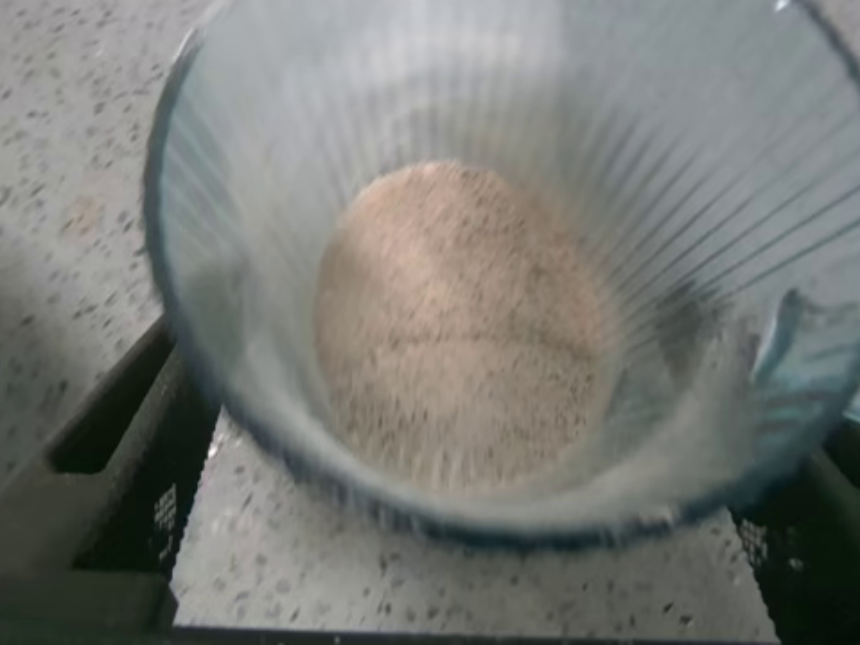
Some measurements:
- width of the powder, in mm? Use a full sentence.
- The powder is roughly 82 millimeters across.
